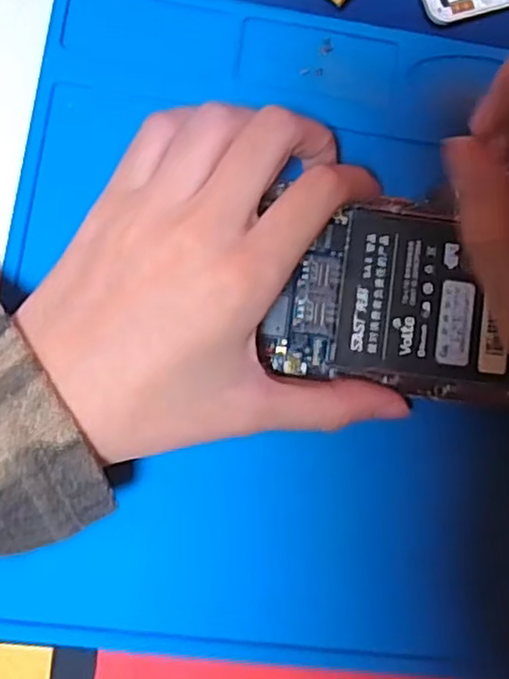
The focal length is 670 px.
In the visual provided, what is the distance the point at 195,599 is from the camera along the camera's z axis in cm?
25.2

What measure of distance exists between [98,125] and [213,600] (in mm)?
173

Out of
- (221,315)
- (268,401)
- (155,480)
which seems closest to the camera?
(221,315)

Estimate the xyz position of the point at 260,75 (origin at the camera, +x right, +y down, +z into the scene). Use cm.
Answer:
(0.2, -9.8, 24.0)

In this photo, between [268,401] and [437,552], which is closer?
[268,401]

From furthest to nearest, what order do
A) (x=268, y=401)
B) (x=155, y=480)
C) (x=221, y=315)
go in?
1. (x=155, y=480)
2. (x=268, y=401)
3. (x=221, y=315)

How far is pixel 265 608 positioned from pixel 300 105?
0.18 m

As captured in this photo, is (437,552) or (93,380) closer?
(93,380)

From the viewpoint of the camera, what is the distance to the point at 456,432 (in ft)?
0.82

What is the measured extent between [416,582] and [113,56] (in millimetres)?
222

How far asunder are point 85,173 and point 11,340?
0.229 feet

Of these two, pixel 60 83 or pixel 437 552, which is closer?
pixel 60 83

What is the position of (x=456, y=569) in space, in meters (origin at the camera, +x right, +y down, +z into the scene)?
(0.075, 0.083, 0.259)

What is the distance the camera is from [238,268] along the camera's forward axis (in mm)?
194

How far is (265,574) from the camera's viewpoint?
25.3 cm

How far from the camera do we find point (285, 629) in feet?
0.83

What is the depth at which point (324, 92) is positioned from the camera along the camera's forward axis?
0.24 meters

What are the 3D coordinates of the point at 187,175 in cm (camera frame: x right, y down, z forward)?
(-2.0, -5.0, 20.0)

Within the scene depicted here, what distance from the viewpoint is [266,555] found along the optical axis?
25.3 cm

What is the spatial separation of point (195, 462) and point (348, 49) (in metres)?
0.16

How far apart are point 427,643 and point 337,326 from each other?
0.389 ft

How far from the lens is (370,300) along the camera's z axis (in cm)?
24.1

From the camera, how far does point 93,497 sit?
8.33 inches
